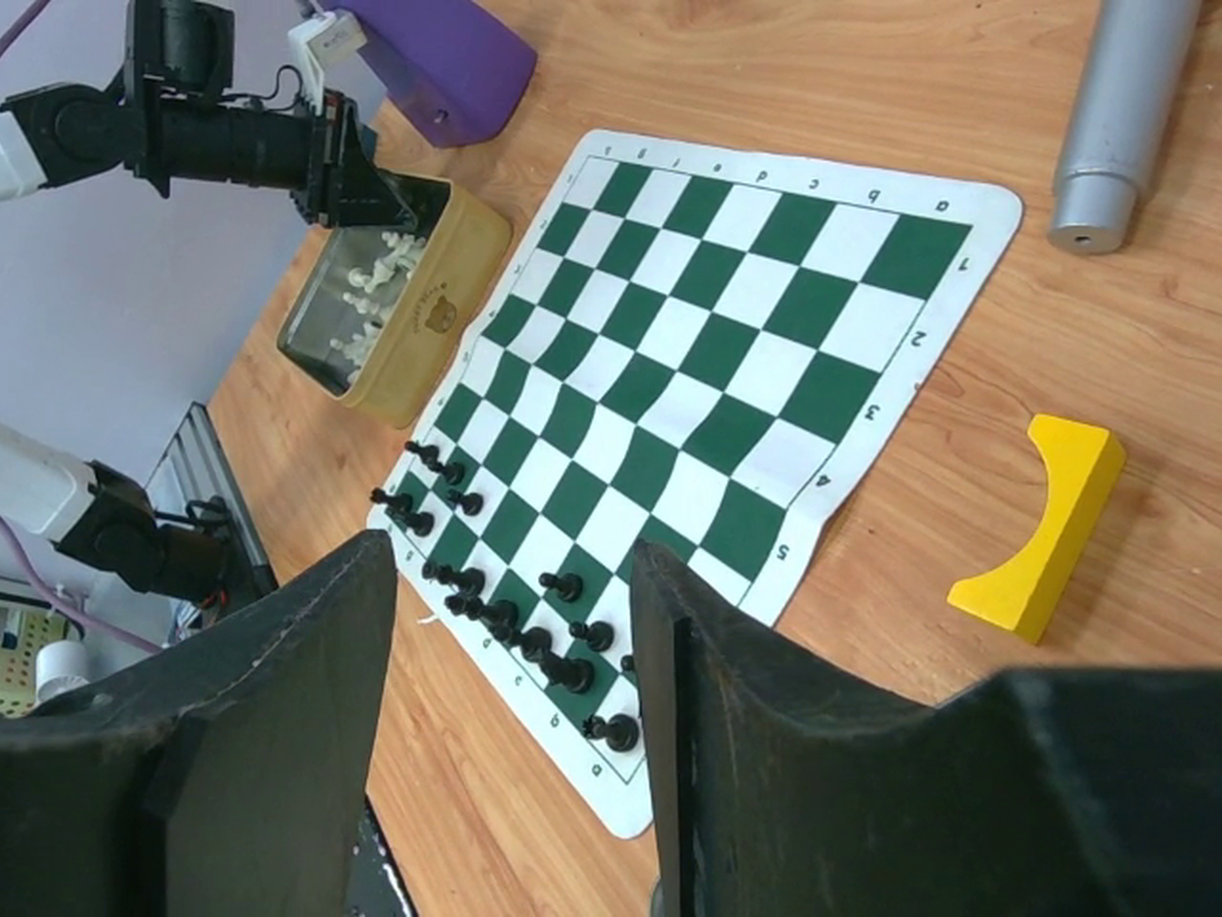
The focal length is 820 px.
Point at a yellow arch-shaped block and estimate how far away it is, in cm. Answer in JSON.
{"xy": [1012, 593], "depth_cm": 27.3}
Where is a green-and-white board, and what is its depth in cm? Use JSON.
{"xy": [709, 335], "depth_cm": 44.3}
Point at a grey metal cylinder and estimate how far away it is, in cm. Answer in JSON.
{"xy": [1131, 67], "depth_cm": 30.3}
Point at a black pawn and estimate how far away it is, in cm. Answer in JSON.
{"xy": [598, 635], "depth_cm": 41.7}
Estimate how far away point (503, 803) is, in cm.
43.2
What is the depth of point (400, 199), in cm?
68.6
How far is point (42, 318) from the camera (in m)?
0.87
